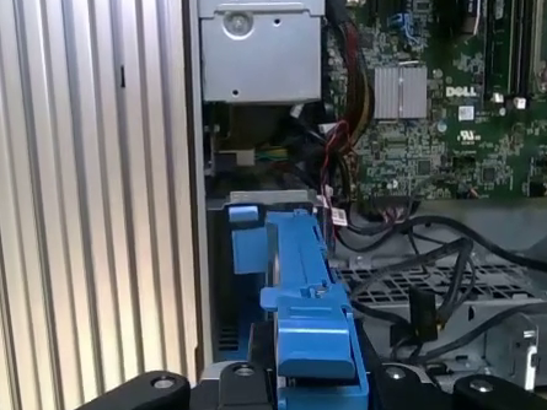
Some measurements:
Operator: The spot at pixel (x=74, y=203) and the blue rail at (x=309, y=308): distance in mm?
Robot: 358
Operator: In this picture, how far from the camera is the spot at pixel (x=203, y=154) in mm?
Robot: 271
Operator: Need to know the nearer one: the spot at pixel (x=123, y=10) or the blue rail at (x=309, y=308).
Robot: blue rail at (x=309, y=308)
Operator: The spot at pixel (x=63, y=209) from the spot at pixel (x=267, y=354), distance in mm?
Robot: 369
Operator: Tell me how far into the scene the spot at pixel (x=37, y=106) sits, measured from the camera. Measure in mm.
Robot: 429
Operator: Can you tell how far the spot at pixel (x=435, y=408) is from the camera in mm?
Robot: 100
Operator: Tell me the distance from the viewpoint to the spot at pixel (x=63, y=209). Measure in mm.
Robot: 445
